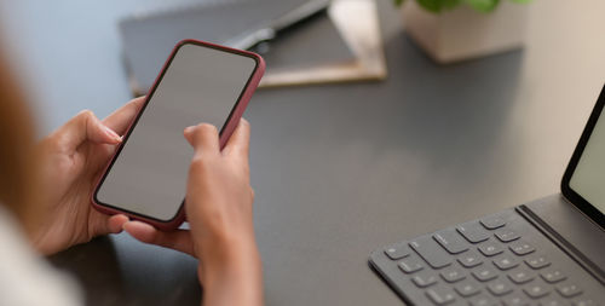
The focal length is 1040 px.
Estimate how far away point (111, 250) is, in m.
0.737
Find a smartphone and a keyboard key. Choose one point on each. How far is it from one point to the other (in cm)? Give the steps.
Smartphone: pixel (162, 130), depth ≈ 73.9 cm
Keyboard key: pixel (431, 252), depth ≈ 70.4 cm
Difference across the image ≈ 20.4 cm
Depth difference = 73.9 - 70.4 = 3.5 cm
Straight-line distance = sqrt(difference across the image^2 + depth difference^2) = sqrt(20.4^2 + 3.5^2) = 20.7 cm
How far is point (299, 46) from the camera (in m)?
0.942
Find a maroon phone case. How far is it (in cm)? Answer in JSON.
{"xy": [222, 139], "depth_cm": 71.6}
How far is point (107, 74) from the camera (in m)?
0.927
